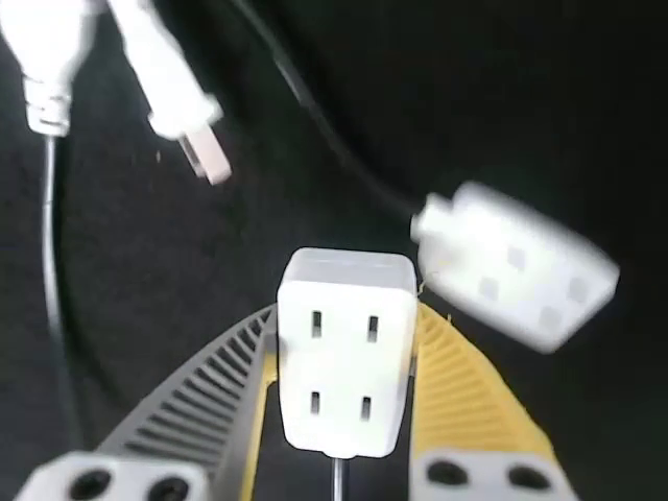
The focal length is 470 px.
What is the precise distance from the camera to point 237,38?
0.121 m

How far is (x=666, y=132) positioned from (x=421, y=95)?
70 millimetres

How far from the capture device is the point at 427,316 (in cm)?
12.1

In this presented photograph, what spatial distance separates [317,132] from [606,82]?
78 millimetres

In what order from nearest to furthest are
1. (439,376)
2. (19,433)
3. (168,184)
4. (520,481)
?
(520,481) → (439,376) → (168,184) → (19,433)

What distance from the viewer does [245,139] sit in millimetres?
134

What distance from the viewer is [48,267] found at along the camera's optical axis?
0.155m

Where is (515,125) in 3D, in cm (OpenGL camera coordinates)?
(5.3, 3.3, -13.2)

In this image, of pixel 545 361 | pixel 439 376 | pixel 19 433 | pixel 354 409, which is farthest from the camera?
pixel 19 433

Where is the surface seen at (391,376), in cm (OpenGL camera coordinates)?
(1.7, -3.2, -11.5)

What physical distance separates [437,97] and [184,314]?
4.27 inches

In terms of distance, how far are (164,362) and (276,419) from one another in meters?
0.050

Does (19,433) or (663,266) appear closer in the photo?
(663,266)

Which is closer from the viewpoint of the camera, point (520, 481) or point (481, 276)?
point (520, 481)

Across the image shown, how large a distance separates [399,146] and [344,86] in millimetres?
23

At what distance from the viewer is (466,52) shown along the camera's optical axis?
0.123 meters

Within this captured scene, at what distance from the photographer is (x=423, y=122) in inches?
5.19

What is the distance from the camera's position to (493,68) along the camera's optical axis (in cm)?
12.4

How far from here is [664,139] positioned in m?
0.133

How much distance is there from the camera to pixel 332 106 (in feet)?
0.426

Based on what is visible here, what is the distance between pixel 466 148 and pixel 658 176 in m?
0.058

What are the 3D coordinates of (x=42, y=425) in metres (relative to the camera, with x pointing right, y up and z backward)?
(-0.114, -0.074, -0.194)

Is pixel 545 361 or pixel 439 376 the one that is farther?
pixel 545 361
